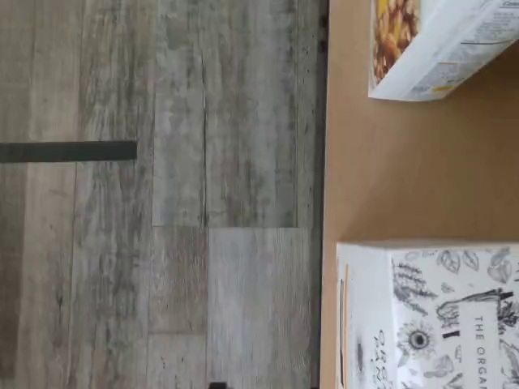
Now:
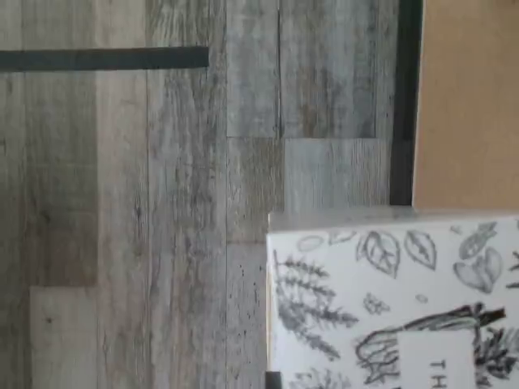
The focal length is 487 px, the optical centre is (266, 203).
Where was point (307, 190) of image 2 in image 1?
[231, 279]
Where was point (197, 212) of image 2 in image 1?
[119, 301]
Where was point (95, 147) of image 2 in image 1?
[21, 235]
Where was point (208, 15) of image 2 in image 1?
[138, 113]
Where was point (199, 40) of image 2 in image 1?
[128, 134]
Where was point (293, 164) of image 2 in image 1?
[217, 252]
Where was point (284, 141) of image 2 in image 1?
[208, 230]
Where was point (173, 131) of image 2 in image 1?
[99, 220]
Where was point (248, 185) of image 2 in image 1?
[172, 273]
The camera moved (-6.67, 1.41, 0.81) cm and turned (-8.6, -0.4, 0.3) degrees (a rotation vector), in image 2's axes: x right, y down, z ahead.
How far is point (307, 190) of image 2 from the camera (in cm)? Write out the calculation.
In image 1: (231, 279)
Lens distortion: small
With the camera's turn undone = (231, 279) rotated by (8.6, 0.4, -0.3) degrees = (235, 205)
Disparity in x = 235 - 307 = -72 px
Pixels from centre = 235 - 266 = -31 px
Depth = (focal length · move right - pixels from centre · move ahead) / disparity = (487 · (-6.67) - (-31) · 0.81) / (-72) = (-3248.29 - (-25.11)) / (-72) = -3223.18 / (-72) = 44.8 cm
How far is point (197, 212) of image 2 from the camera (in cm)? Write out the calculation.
In image 1: (119, 301)
Lens distortion: small
With the camera's turn undone = (119, 301) rotated by (8.6, 0.4, -0.3) degrees = (126, 227)
Disparity in x = 126 - 197 = -71 px
Pixels from centre = 126 - 266 = -140 px
Depth = (focal length · move right - pixels from centre · move ahead) / disparity = (487 · (-6.67) - (-140) · 0.81) / (-71) = (-3248.29 - (-113.4)) / (-71) = -3134.89 / (-71) = 44.2 cm
